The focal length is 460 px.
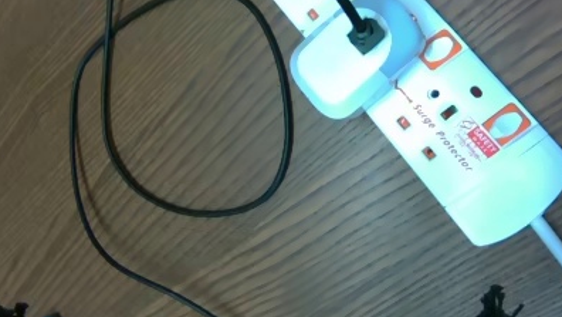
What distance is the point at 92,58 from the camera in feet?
1.267

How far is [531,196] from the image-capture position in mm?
246

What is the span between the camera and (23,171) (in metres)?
0.429

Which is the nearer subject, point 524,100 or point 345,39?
point 345,39

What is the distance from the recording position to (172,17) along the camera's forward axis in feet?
1.159

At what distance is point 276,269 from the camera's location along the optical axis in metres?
0.333

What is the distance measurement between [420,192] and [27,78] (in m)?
0.362

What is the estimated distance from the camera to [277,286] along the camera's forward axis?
0.333 m

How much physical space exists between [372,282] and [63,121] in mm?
298

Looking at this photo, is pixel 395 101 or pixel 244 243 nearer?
pixel 395 101

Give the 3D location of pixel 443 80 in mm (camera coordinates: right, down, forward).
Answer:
(89, -43, 260)

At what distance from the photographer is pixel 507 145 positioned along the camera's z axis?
0.250 meters

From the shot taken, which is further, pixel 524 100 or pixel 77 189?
pixel 77 189

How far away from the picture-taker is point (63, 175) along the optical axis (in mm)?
408

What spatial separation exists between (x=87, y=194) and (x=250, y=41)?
201 millimetres

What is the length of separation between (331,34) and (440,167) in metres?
0.095

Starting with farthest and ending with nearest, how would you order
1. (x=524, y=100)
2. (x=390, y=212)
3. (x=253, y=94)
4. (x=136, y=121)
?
(x=136, y=121) > (x=253, y=94) > (x=390, y=212) > (x=524, y=100)

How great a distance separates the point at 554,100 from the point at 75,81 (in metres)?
0.356

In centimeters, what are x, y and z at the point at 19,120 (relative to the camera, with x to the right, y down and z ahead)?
(-25.2, -3.7, 42.6)

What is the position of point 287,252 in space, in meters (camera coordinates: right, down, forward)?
(0.004, 0.067, 0.329)

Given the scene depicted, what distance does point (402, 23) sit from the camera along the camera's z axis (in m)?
0.237

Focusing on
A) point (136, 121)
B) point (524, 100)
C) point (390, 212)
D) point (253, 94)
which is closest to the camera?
point (524, 100)
